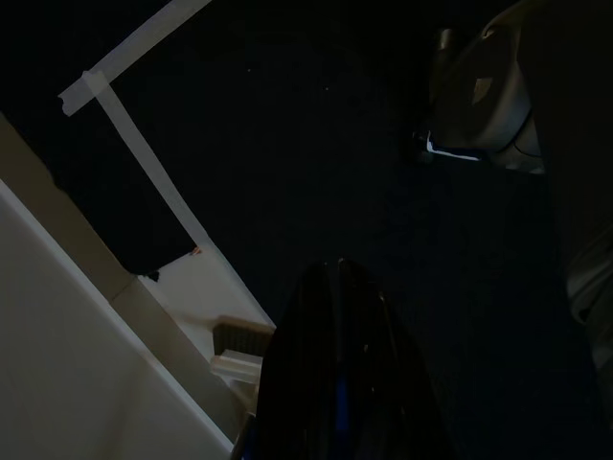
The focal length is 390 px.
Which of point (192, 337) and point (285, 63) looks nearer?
point (285, 63)

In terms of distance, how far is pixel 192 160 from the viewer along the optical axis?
64.7 cm

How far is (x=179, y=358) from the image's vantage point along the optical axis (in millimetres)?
783

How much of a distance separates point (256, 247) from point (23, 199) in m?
0.378

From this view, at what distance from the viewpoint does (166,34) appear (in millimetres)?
582

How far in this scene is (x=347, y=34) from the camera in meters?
0.562

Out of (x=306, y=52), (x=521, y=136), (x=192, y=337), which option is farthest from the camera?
(x=192, y=337)

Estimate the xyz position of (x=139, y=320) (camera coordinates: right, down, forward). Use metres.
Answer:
(-0.322, 0.174, 0.734)

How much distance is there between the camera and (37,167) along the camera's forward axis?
0.655 meters

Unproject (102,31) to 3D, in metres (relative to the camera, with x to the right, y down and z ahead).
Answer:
(-0.313, -0.298, 0.586)

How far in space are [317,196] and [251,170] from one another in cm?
11.9

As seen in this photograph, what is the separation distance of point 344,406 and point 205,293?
724 mm

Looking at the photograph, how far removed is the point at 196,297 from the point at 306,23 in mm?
524

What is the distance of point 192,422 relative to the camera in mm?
787

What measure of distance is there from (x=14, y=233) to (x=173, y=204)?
238 millimetres

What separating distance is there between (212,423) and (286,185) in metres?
0.529

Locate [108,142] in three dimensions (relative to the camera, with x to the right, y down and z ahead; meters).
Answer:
(-0.337, -0.144, 0.649)

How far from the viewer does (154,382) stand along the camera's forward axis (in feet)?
2.402

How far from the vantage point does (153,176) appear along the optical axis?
2.189 feet

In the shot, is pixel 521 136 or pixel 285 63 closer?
pixel 521 136

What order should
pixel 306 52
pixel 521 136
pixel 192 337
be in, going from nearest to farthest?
pixel 521 136 → pixel 306 52 → pixel 192 337

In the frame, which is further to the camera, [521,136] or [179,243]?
[179,243]

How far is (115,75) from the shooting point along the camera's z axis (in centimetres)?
60.9
